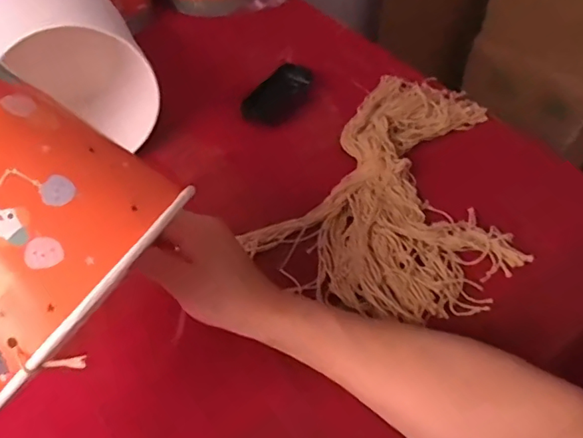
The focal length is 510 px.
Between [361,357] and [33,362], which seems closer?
[33,362]

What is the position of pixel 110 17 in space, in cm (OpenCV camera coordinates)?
(-20.2, -22.4, 56.2)

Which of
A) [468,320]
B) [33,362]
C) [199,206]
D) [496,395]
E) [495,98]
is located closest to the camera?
[33,362]

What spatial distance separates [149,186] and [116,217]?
3.5 cm

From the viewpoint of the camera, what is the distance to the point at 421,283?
0.45 meters

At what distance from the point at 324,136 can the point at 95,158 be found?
40.2 centimetres

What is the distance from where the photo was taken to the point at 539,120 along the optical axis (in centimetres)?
130.9

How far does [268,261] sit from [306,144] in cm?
19.8

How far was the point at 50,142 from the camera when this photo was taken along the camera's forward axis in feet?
0.81

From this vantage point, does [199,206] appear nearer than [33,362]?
No

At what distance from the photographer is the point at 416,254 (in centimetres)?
48.0

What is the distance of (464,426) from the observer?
0.33m

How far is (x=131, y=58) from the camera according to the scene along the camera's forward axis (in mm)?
506

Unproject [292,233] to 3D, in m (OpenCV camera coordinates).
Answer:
(0.000, 0.015, 0.504)

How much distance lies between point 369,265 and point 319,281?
4.7 cm

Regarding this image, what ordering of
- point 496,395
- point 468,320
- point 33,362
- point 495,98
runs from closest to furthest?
point 33,362 < point 496,395 < point 468,320 < point 495,98

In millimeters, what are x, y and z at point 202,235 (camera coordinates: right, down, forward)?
(-65, 12, 371)

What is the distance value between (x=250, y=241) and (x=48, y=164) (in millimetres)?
270

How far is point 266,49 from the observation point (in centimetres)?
71.8

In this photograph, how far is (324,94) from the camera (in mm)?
657

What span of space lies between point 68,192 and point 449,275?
1.134ft

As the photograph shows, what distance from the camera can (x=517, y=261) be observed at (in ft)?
1.58

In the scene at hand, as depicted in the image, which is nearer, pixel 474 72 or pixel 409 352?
pixel 409 352
